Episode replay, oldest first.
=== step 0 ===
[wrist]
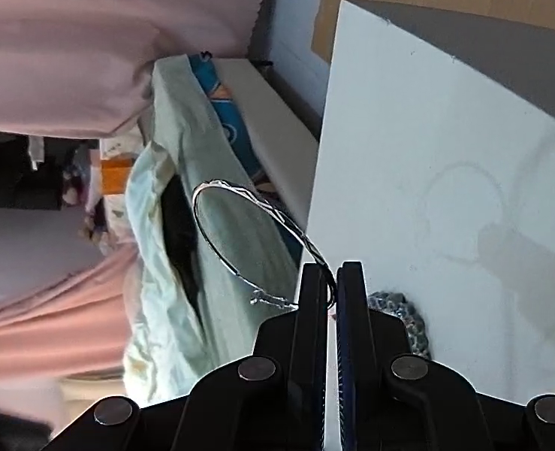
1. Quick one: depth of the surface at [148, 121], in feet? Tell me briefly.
I'd estimate 5.1 ft.
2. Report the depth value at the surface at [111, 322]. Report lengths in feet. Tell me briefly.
I'd estimate 7.6 ft.
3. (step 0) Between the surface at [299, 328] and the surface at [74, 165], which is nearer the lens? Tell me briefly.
The surface at [299, 328] is in front.
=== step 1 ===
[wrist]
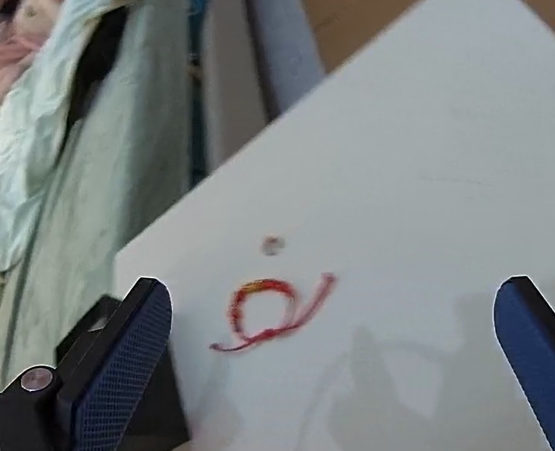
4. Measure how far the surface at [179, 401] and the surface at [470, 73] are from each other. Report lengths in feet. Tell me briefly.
They're about 1.0 ft apart.
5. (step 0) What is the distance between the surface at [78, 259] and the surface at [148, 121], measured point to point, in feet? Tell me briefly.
Best guess: 3.7 ft.
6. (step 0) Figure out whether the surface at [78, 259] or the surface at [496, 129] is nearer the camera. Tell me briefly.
The surface at [496, 129] sits closer.
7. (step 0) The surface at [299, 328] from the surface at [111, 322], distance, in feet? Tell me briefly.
I'd say 8.0 ft.
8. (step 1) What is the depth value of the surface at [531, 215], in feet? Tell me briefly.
Roughly 0.6 ft from the viewpoint.
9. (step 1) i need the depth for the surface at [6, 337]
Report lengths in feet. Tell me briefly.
Approximately 2.3 ft.
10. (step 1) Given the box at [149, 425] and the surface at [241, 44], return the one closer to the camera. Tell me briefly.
The closer one is the box at [149, 425].
